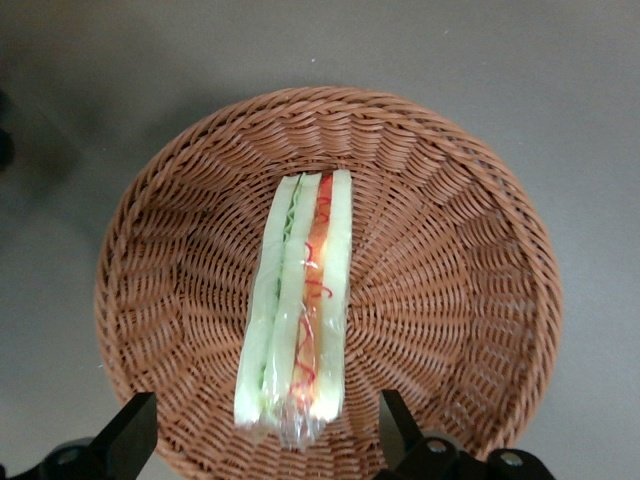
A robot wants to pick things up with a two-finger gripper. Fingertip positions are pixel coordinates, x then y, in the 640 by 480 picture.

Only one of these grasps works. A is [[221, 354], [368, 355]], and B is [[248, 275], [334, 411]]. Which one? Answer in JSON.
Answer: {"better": "A", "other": "slips"}

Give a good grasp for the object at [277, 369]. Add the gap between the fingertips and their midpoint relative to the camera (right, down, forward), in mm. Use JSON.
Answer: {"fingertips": [[213, 360], [375, 330]], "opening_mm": 85, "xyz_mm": [-15, 51, 198]}

